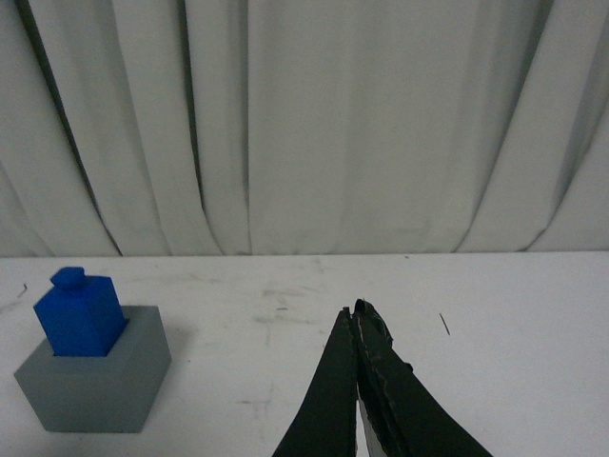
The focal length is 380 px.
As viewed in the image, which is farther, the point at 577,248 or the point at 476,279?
the point at 577,248

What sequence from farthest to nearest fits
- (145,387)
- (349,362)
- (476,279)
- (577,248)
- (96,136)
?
1. (577,248)
2. (476,279)
3. (96,136)
4. (145,387)
5. (349,362)

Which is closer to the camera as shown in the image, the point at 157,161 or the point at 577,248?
the point at 157,161

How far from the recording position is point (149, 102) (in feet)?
1.53

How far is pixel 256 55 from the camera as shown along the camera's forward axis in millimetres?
444

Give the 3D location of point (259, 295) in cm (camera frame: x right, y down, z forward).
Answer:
(-6.5, 8.9, 54.1)

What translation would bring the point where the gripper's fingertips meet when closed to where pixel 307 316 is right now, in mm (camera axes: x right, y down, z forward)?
(-4, 88, 401)

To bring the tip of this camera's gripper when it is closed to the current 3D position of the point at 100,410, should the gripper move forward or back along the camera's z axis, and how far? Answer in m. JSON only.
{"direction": "forward", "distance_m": 0.237}

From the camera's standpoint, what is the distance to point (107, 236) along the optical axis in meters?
0.60

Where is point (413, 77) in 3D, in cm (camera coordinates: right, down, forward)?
(13.8, -19.8, 48.1)

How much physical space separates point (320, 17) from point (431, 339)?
404mm

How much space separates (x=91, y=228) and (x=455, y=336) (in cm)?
55.1

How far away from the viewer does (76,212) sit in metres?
0.57

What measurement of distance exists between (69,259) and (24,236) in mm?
75

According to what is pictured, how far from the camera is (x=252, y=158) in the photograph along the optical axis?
1.688 feet

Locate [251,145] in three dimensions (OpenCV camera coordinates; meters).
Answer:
(-0.071, -0.117, 0.502)

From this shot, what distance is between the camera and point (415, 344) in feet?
1.50

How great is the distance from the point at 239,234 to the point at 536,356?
1.419 ft

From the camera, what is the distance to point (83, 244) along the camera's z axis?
2.006 feet

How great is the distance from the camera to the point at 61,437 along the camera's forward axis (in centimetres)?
34.9

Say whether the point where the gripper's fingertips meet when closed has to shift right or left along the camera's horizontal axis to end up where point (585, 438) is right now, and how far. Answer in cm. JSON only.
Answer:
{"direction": "right", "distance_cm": 25.4}

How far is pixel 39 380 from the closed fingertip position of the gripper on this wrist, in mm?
338

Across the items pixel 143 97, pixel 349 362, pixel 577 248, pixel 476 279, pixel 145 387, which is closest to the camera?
pixel 349 362

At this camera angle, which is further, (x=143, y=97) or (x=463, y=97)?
(x=463, y=97)

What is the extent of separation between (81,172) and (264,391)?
0.41 m

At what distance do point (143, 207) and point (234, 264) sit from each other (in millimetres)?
163

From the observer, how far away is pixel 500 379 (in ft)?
1.34
